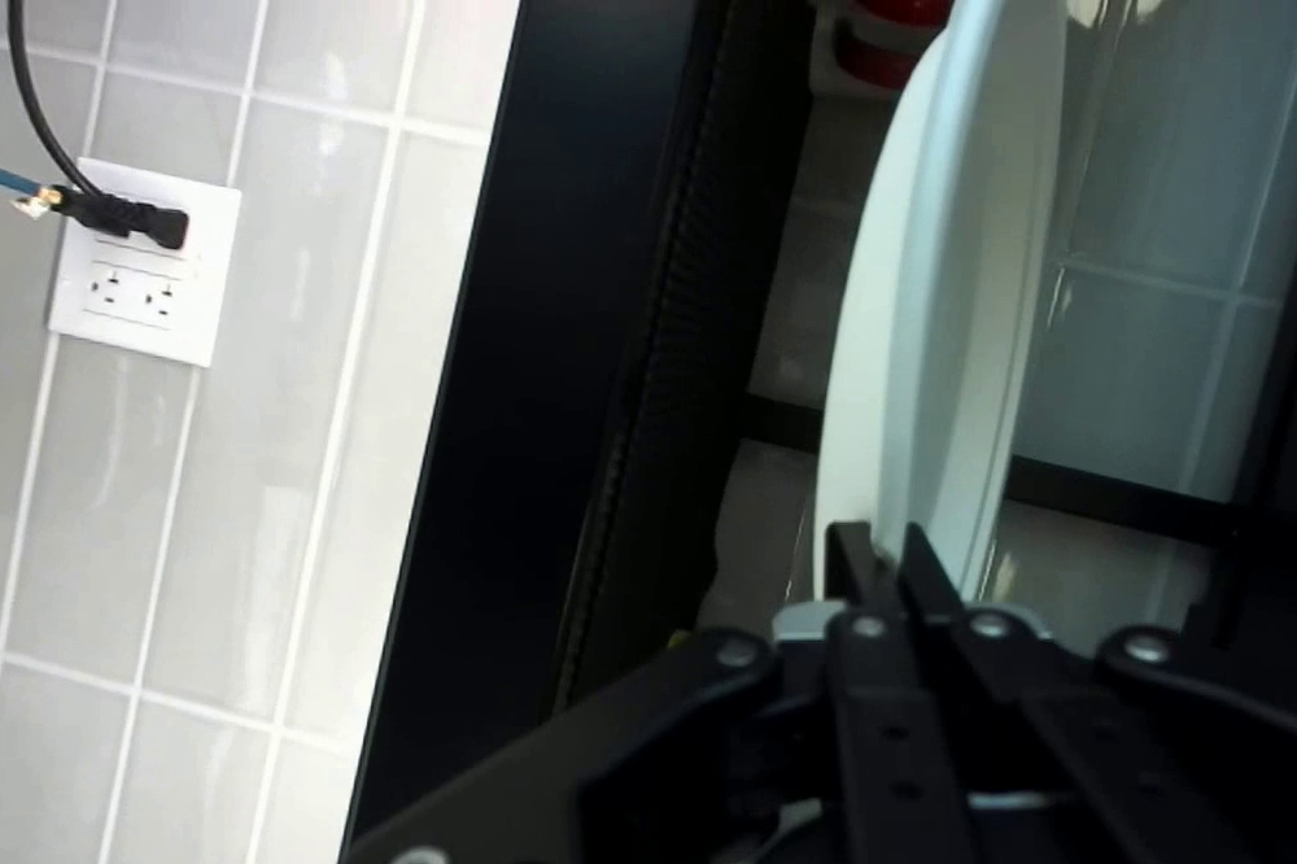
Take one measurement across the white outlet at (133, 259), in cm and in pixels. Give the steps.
Physical span ≈ 11.4 cm
Edges: (63, 244), (225, 279)
Apparent span = √((225 - 63)² + (279 - 244)²) = 166 px
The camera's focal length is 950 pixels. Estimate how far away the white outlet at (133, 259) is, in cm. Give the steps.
Depth = focal length × physical span / apparent span = 950 × 11.4 / 166 = 65.2 cm
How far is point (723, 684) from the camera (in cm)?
11.3
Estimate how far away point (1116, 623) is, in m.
0.573
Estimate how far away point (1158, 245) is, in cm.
55.2
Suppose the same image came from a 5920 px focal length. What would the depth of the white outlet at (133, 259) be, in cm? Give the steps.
Depth = focal length × physical span / apparent span = 5920 × 11.4 / 166 = 406.6 cm
